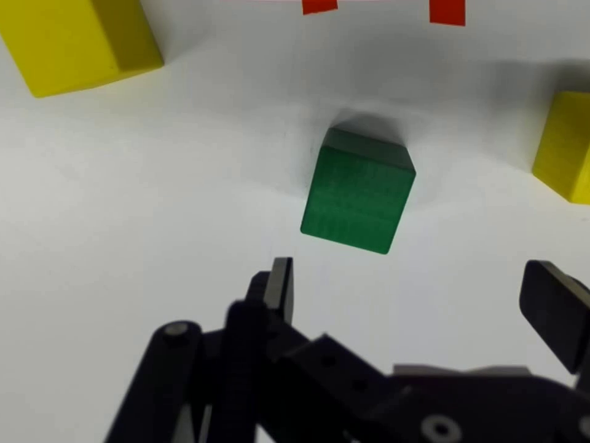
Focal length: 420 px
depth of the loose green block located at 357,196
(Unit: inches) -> 8.4
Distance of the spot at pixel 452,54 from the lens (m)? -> 0.226
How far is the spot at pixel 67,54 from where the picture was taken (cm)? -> 20.6
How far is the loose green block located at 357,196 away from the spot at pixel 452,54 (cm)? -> 9.7
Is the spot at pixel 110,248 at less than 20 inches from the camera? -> yes
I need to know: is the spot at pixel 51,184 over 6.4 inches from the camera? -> yes
